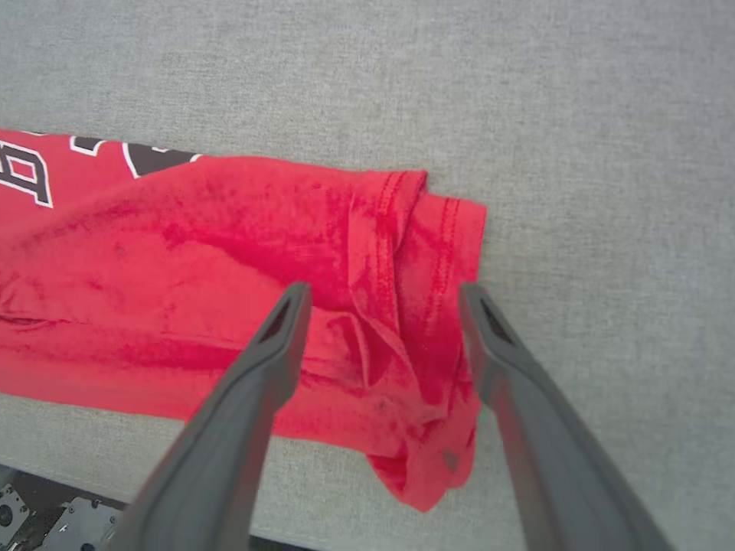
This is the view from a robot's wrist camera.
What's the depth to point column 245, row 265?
around 17.7 cm
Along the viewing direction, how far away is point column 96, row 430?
around 20.0 cm
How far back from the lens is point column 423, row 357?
around 15.9 cm
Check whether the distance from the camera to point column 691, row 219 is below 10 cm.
no
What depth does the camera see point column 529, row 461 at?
around 6.5 cm
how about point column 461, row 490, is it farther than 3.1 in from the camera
yes
